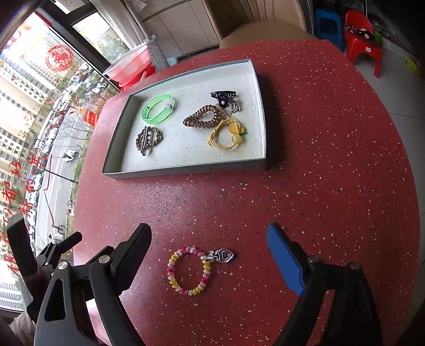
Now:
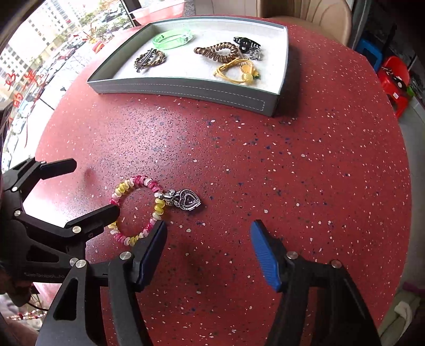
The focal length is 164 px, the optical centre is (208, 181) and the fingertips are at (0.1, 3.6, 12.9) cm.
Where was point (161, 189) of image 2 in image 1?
[204, 253]
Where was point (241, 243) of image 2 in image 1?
[269, 272]
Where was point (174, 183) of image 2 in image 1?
[211, 246]
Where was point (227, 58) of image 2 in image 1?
[213, 122]
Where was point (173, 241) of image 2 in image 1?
[223, 284]
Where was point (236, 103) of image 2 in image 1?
[235, 168]
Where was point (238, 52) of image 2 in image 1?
[220, 111]
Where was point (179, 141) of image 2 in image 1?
[204, 213]
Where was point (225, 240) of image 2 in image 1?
[257, 272]
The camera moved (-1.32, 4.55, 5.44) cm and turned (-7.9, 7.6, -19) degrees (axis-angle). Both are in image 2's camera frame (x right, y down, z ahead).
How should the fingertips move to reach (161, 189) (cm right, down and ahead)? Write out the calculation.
Match in image 1: (204, 253)
Lens distortion: too large to triangulate
Estimated depth ~ 14.8 cm
Right of the camera ~ -4.4 cm
Down from the camera ~ 0.8 cm
From the fingertips = (right, down, depth) - fingertips = (-4.4, 0.8, 14.8) - (0.1, 3.6, 12.9) = (-4.5, -2.8, 1.9) cm
Between the fingers? no
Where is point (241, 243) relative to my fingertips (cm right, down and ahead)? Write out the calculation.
Match in image 1: (269, 272)
Lens distortion: too large to triangulate
Estimated depth ~ 13.0 cm
Right of the camera ~ 2.9 cm
Down from the camera ~ 5.3 cm
From the fingertips = (right, down, depth) - fingertips = (2.9, 5.3, 13.0) - (0.1, 3.6, 12.9) = (2.8, 1.7, 0.1) cm
Between the fingers? maybe
